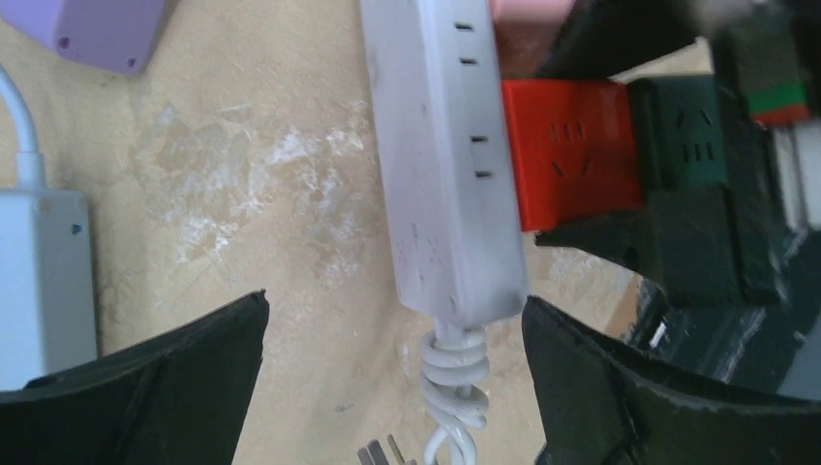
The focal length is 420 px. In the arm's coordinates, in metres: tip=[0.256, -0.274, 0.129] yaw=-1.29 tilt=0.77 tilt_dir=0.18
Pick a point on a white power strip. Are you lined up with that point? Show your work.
White power strip: at (460, 270)
Where the gripper would land, going straight down: (385, 260)
Error right in the picture ≈ 0.022 m
Error up in the picture ≈ 0.012 m, ignoring height (the point only appears below the landing spot because of the viewpoint)
Picture right, in the arm's axes = (cos(yaw), sin(yaw)) = (cos(-1.29), sin(-1.29)) = (0.277, -0.961)
Picture up, in the arm's axes = (-sin(yaw), cos(yaw)) = (0.961, 0.277)
Move = error right · picture right + error up · picture up = 0.022 · (0.277, -0.961) + 0.012 · (0.961, 0.277) = (0.018, -0.018) m
Goal = tip + move = (0.256, -0.274) + (0.018, -0.018) = (0.274, -0.292) m
Length of the move = √(0.018² + (-0.018)²) = 0.025 m
Lined up (within 0.02 m)? 0.025 ≥ 0.02, so no
